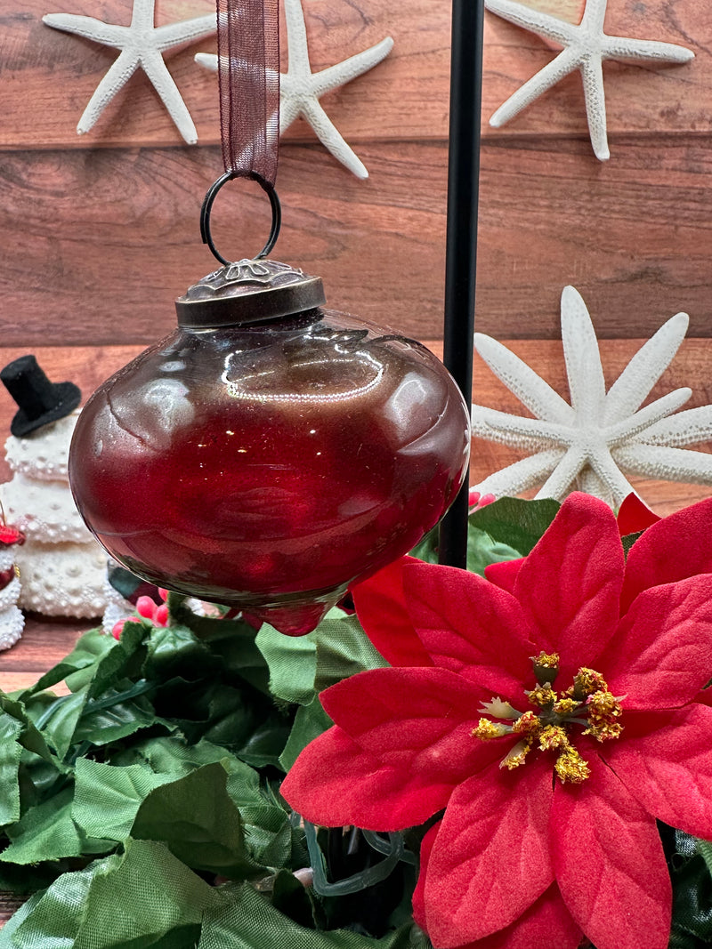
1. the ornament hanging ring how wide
17 millimeters
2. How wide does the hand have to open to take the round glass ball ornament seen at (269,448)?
76 millimeters
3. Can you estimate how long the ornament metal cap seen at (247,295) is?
29 millimeters
